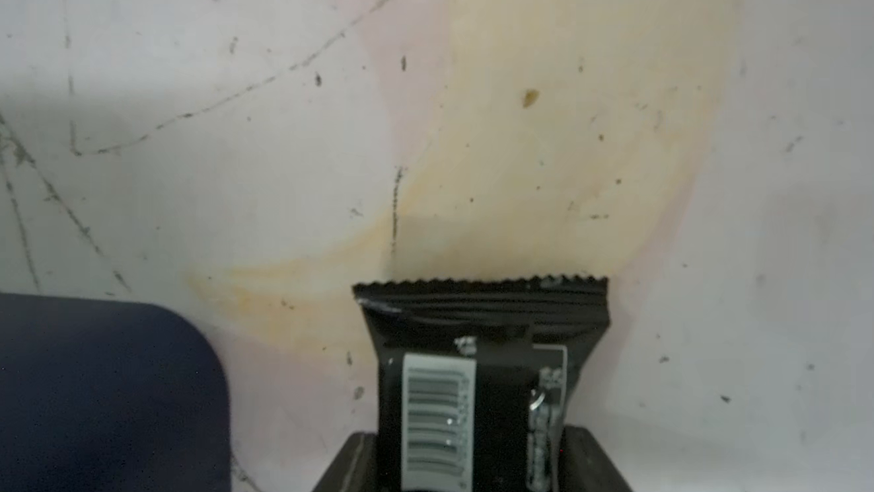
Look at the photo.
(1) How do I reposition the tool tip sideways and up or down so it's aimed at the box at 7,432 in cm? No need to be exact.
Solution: Left: 7 cm; up: 3 cm.
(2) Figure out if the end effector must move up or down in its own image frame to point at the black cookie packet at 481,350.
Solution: Up.
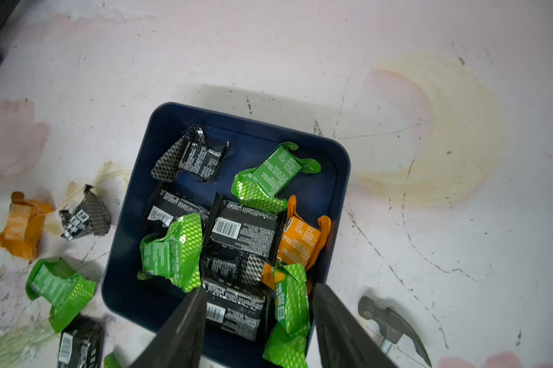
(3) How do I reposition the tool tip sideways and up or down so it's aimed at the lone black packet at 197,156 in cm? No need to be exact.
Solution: Left: 7 cm; up: 1 cm.
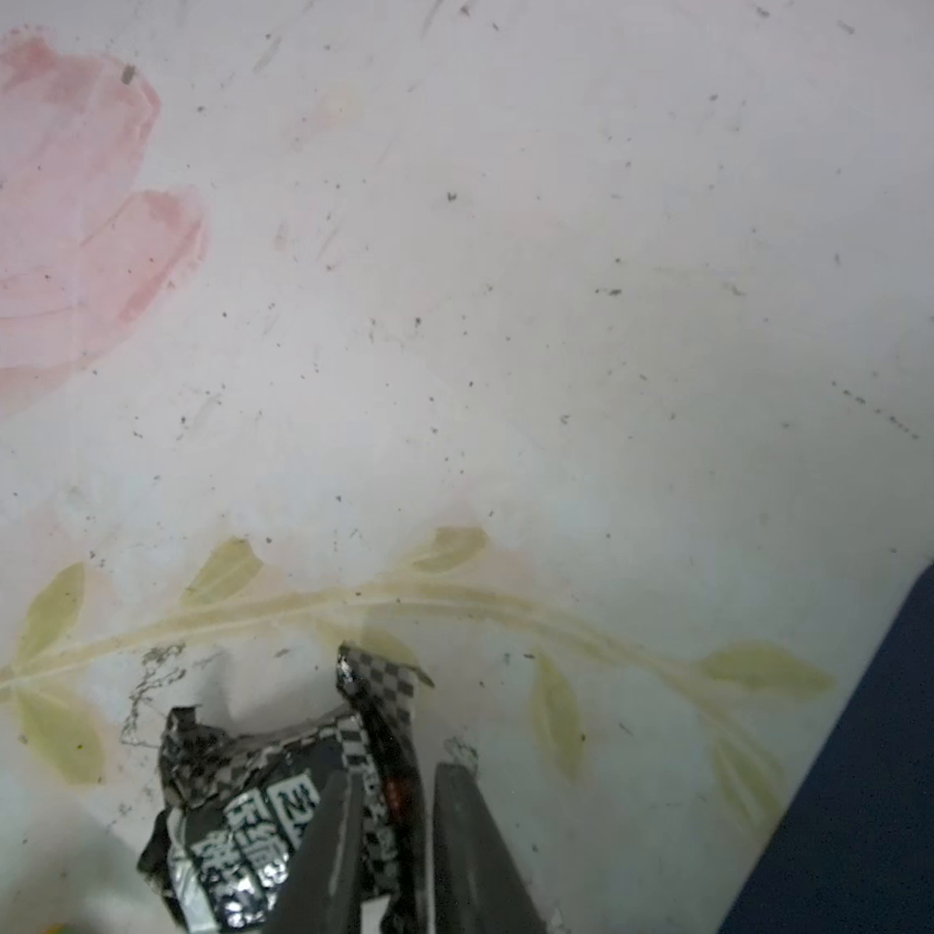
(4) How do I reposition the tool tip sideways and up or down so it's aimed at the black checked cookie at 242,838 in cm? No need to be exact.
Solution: Left: 3 cm; down: 2 cm.
